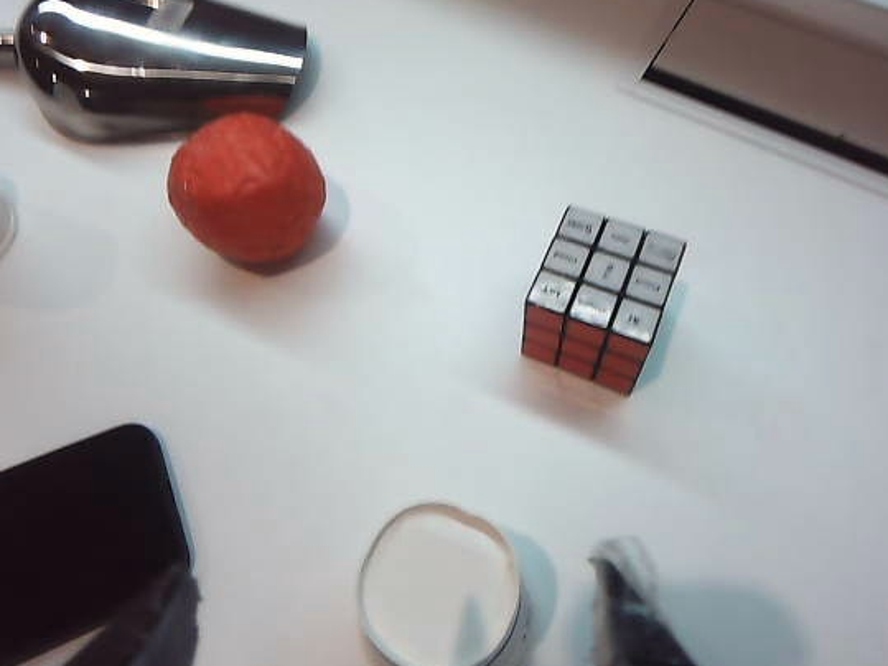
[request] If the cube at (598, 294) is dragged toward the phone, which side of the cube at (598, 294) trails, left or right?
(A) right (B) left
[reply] (A) right
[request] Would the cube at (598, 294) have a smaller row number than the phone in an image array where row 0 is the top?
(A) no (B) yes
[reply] (B) yes
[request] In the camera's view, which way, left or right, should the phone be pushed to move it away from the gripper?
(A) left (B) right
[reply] (A) left
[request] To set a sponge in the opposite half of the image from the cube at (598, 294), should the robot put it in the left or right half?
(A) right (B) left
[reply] (B) left
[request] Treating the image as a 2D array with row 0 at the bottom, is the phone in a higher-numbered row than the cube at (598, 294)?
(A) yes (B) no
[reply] (B) no
